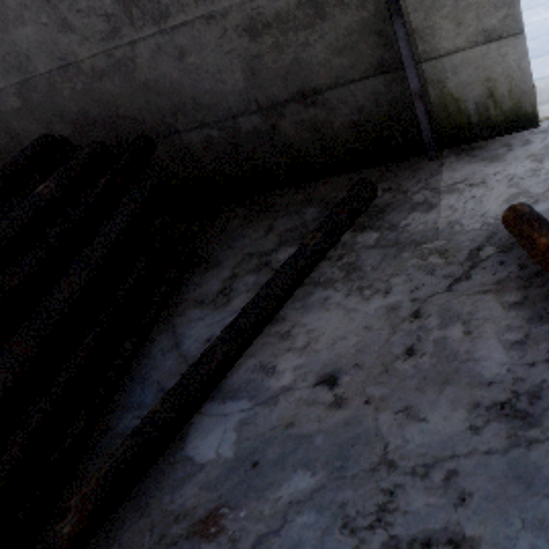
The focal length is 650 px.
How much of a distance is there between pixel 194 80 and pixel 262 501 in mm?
5938

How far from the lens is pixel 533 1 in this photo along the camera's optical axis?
13082 mm

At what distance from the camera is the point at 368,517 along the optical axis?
4211mm

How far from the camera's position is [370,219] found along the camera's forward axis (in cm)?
764

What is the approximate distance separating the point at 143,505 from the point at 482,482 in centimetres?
258

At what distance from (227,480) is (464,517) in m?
1.83

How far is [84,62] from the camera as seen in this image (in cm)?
899

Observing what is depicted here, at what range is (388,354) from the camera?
550 cm

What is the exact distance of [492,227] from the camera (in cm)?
653

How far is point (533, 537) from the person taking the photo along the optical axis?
3.67m

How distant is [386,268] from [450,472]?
2.73m

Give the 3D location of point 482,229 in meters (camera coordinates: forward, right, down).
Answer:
(6.57, 2.13, -0.45)

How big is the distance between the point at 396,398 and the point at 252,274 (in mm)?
2987

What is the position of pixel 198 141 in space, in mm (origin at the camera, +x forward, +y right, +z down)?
(9266, -1035, -1853)

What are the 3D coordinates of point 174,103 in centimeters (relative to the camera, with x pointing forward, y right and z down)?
(902, -134, -233)

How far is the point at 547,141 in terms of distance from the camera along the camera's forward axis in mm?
7623

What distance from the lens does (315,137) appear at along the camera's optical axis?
8816 millimetres
